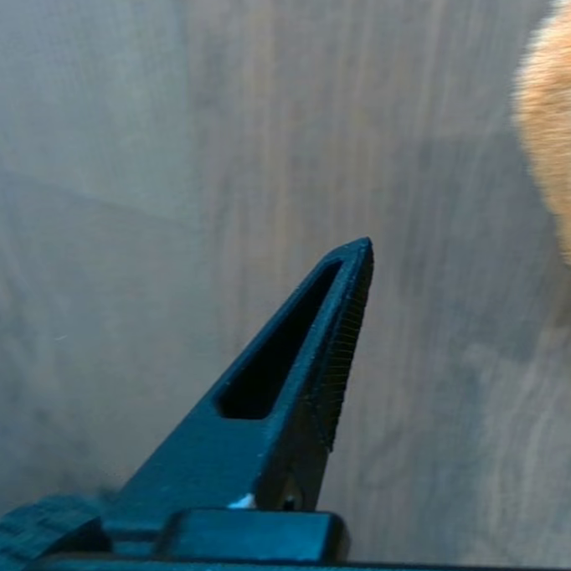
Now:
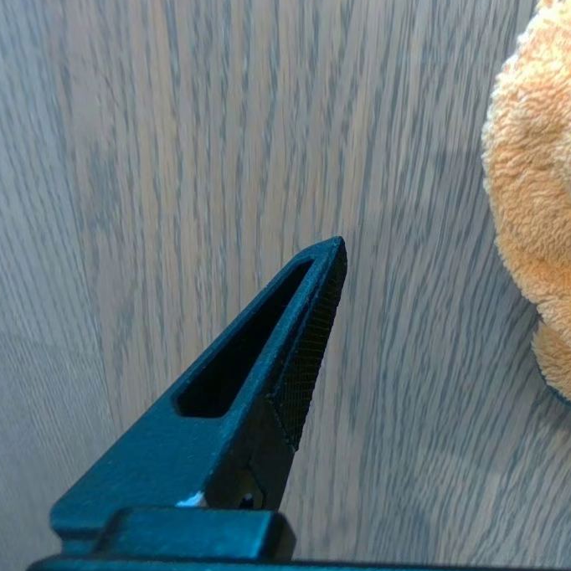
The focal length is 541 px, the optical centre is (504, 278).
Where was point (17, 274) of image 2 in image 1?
[138, 154]
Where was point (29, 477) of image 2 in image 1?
[139, 342]
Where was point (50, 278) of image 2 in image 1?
[165, 157]
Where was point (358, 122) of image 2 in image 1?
[437, 5]
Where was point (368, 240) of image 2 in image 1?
[440, 115]
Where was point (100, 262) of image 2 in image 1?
[209, 141]
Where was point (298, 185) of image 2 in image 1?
[382, 65]
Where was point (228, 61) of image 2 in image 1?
out of view
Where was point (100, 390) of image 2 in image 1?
[202, 260]
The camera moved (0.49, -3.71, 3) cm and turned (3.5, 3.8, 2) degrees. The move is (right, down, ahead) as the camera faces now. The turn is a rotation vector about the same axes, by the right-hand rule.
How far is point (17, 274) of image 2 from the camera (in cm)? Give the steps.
Same point in image 1: (138, 154)
Lens distortion: too large to triangulate
Depth by eye ≈ 22.4 cm
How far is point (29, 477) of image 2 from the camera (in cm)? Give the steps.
Same point in image 1: (139, 342)
Lens distortion: too large to triangulate
Depth by eye ≈ 27.6 cm
